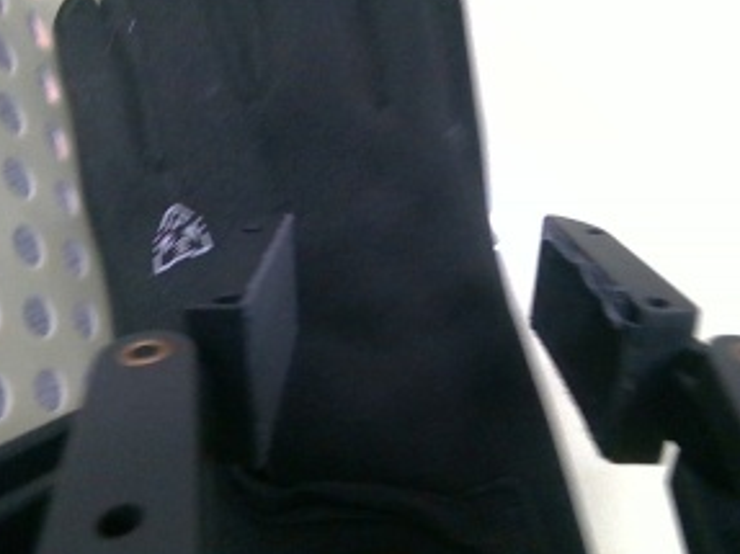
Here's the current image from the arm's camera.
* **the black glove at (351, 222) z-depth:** 4.6 inches.
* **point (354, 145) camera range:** 4.8 inches.
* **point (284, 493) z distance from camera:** 4.0 inches.
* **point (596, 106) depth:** 5.8 inches.
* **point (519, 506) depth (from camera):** 4.4 inches.
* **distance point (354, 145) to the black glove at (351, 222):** 0.7 inches.
